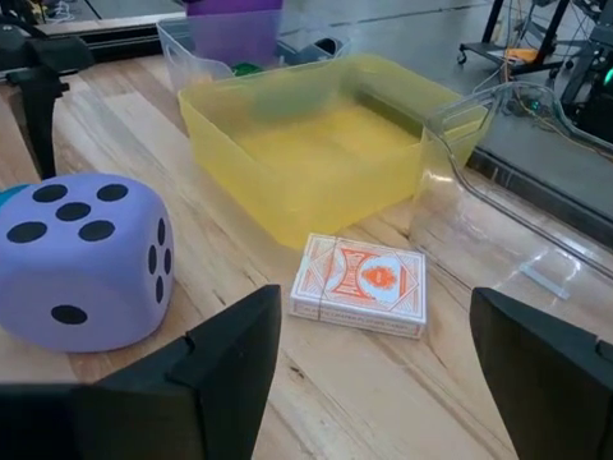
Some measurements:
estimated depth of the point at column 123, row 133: 17.7 inches
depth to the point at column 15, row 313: 8.9 inches
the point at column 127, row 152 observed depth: 16.7 inches
